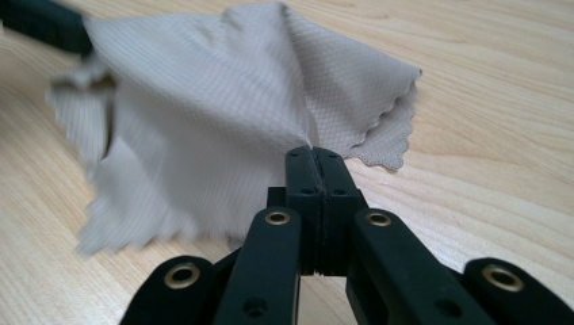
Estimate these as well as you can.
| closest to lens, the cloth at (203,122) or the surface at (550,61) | cloth at (203,122) |
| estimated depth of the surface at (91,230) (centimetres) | 15.5 |
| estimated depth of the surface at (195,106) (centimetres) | 12.1 |
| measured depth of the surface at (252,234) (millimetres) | 65 |
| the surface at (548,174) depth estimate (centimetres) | 16.1 |
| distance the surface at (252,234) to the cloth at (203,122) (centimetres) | 7.3 |
